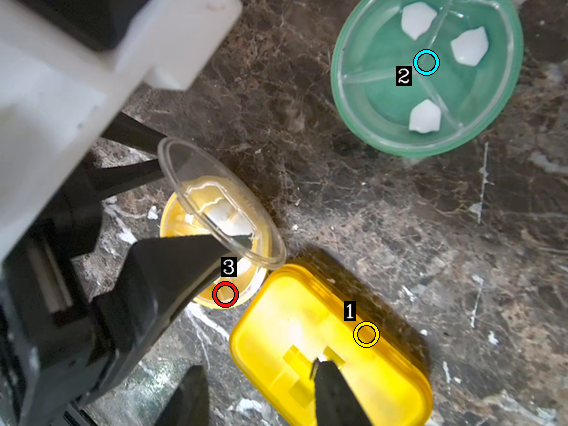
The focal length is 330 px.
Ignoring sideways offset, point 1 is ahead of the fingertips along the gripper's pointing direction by 6 cm.
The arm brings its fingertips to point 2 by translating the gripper 7 cm right, 7 cm up and 10 cm forward.
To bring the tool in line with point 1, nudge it right.
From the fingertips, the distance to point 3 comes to 10 cm.
